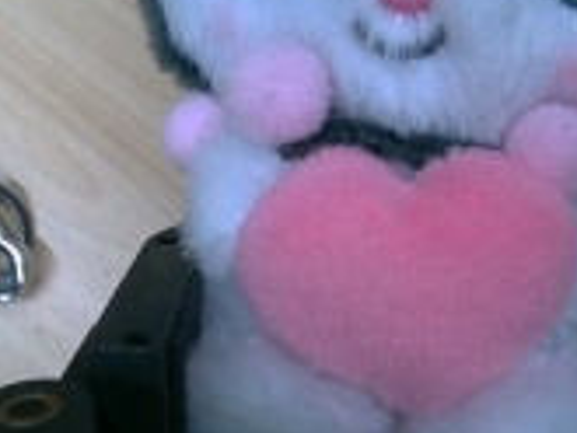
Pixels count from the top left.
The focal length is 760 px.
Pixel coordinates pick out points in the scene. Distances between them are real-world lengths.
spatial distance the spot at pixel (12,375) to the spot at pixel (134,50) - 9.5 cm.
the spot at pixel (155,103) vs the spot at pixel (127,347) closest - The spot at pixel (127,347).
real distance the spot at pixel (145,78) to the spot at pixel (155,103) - 0.7 cm.
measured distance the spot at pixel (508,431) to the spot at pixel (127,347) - 3.8 cm.
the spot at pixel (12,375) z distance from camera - 21.0 cm.
